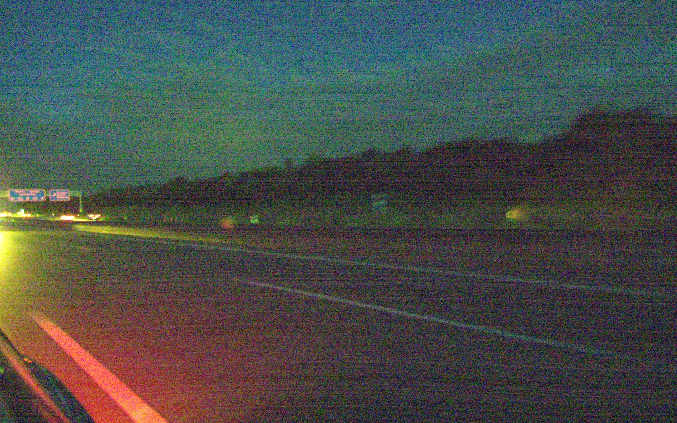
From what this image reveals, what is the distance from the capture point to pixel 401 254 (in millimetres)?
10981

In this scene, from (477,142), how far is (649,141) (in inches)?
523

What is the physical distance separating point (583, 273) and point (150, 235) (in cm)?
2419

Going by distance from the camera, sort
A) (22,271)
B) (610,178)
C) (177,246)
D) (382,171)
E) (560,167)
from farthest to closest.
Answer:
(382,171)
(560,167)
(610,178)
(177,246)
(22,271)

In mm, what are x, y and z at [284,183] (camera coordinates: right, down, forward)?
(-7310, -3880, 52910)

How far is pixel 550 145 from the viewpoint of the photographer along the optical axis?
3195cm

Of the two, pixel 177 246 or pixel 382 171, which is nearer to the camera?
pixel 177 246

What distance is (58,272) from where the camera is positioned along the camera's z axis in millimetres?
9421

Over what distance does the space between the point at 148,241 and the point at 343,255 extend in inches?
549

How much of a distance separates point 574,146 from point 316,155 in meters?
31.3

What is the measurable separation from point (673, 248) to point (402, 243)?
6.16 metres

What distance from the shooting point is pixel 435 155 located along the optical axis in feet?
128

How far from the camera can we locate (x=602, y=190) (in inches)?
1046

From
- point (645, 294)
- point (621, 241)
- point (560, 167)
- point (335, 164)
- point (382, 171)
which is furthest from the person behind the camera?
point (335, 164)

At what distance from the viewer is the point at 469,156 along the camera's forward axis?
35312 mm

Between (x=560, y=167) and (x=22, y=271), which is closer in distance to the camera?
(x=22, y=271)

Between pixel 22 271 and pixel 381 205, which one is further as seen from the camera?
pixel 381 205

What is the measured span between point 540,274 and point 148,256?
12.2m

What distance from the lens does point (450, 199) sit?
34.1 metres

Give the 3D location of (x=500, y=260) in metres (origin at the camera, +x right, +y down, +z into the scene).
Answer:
(4.33, 1.25, 9.09)

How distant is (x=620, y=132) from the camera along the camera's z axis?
89.5 ft

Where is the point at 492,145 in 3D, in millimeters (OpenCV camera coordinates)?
(15599, -6163, 34570)

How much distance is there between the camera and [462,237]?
9828mm
